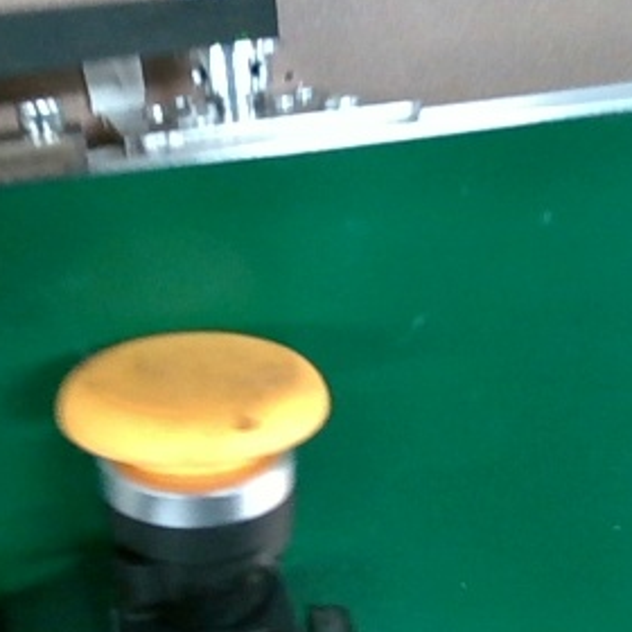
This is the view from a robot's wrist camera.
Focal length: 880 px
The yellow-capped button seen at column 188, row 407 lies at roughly 128 millimetres from the camera.
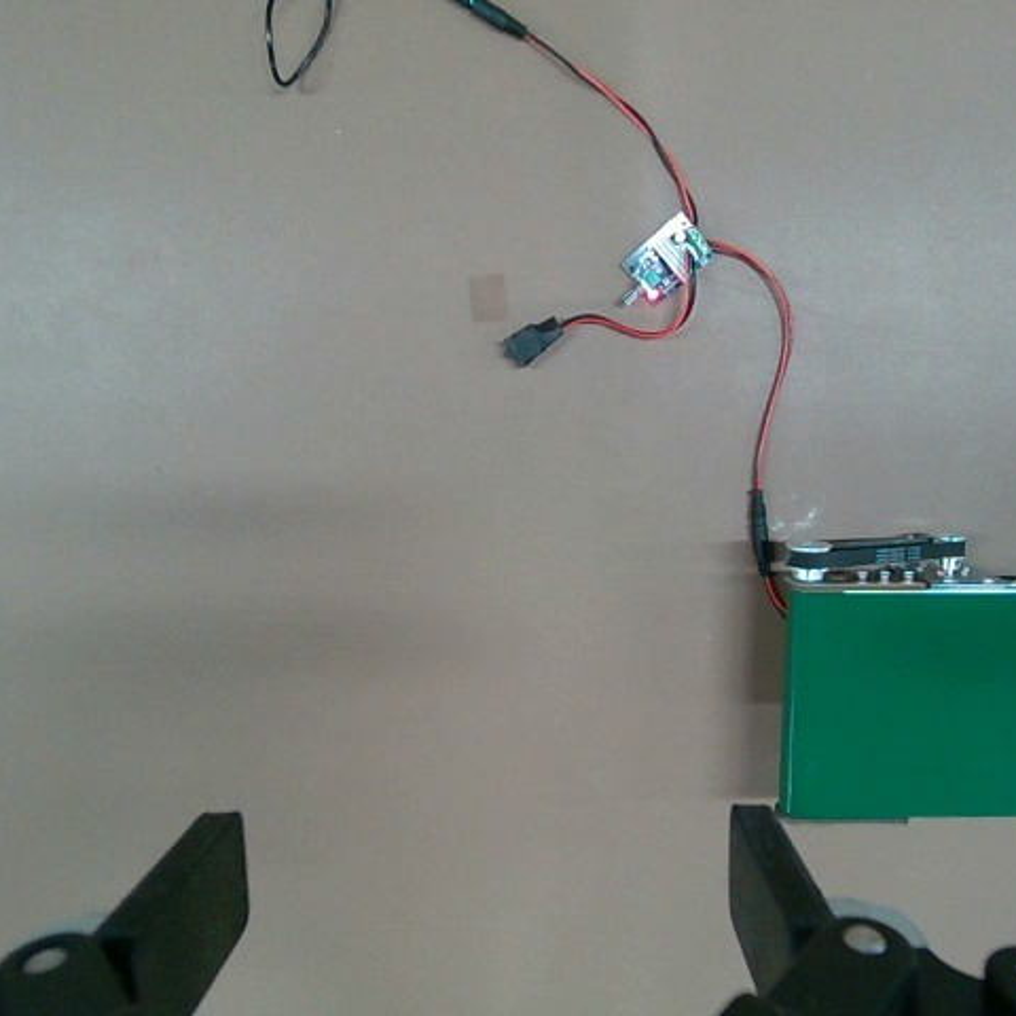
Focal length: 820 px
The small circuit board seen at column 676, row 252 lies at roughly 523 millimetres from the camera.
